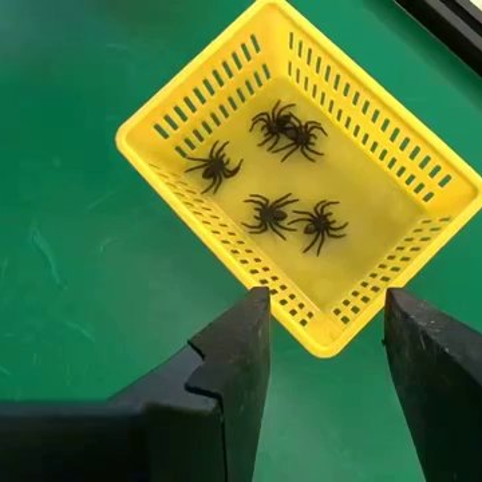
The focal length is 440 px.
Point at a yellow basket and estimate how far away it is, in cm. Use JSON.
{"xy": [410, 193], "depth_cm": 25.6}
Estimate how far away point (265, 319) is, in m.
0.091
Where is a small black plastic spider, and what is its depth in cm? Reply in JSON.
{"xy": [269, 214], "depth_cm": 26.1}
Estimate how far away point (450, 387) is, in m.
0.072
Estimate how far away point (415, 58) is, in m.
0.275
